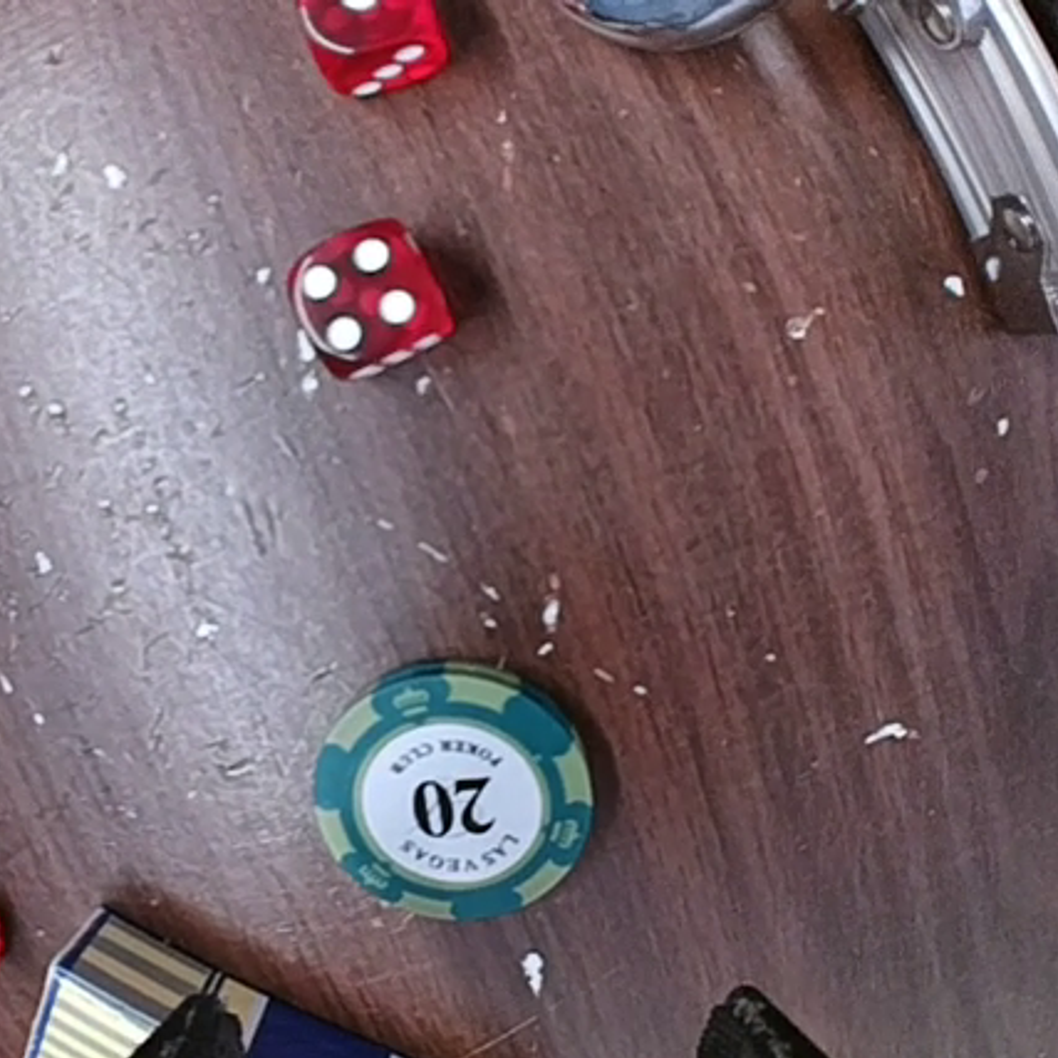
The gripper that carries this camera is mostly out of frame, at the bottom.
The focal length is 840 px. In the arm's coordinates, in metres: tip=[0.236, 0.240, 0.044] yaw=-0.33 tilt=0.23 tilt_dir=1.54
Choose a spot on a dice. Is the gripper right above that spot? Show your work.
Dice: at (372, 48)
Spot straight below the gripper: (483, 918)
Error right in the picture ≈ -0.011 m
Error up in the picture ≈ 0.118 m
Picture right, in the arm's axes = (cos(yaw), sin(yaw)) = (cos(-0.33), sin(-0.33)) = (0.946, -0.324)
Picture up, in the arm's axes = (-sin(yaw), cos(yaw)) = (0.324, 0.946)
Move = error right × picture right + error up × picture up = -0.011 × (0.946, -0.324) + 0.118 × (0.324, 0.946) = (0.028, 0.115) m
Goal = tip + move = (0.236, 0.240) + (0.028, 0.115) = (0.264, 0.355) m
Distance to move = √(0.028² + 0.115²) = 0.118 m
Lined up (within 0.02 m)? 0.118 ≥ 0.02, so no
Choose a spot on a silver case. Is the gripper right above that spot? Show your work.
Silver case: at (982, 87)
Spot straight below the gripper: (483, 918)
Error right in the picture ≈ 0.062 m
Error up in the picture ≈ 0.113 m
Picture right, in the arm's axes = (cos(yaw), sin(yaw)) = (cos(-0.33), sin(-0.33)) = (0.946, -0.324)
Picture up, in the arm's axes = (-sin(yaw), cos(yaw)) = (0.324, 0.946)
Move = error right × picture right + error up × picture up = 0.062 × (0.946, -0.324) + 0.113 × (0.324, 0.946) = (0.095, 0.087) m
Goal = tip + move = (0.236, 0.240) + (0.095, 0.087) = (0.331, 0.327) m
Distance to move = √(0.095² + 0.087²) = 0.129 m
Lined up (within 0.02 m)? 0.129 ≥ 0.02, so no
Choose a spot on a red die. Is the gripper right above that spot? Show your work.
Red die: at (372, 308)
Spot straight below the gripper: (483, 918)
Error right in the picture ≈ -0.011 m
Error up in the picture ≈ 0.085 m
Picture right, in the arm's axes = (cos(yaw), sin(yaw)) = (cos(-0.33), sin(-0.33)) = (0.946, -0.324)
Picture up, in the arm's axes = (-sin(yaw), cos(yaw)) = (0.324, 0.946)
Move = error right × picture right + error up × picture up = -0.011 × (0.946, -0.324) + 0.085 × (0.324, 0.946) = (0.017, 0.084) m
Goal = tip + move = (0.236, 0.240) + (0.017, 0.084) = (0.253, 0.324) m
Distance to move = √(0.017² + 0.084²) = 0.086 m
Lined up (within 0.02 m)? 0.086 ≥ 0.02, so no
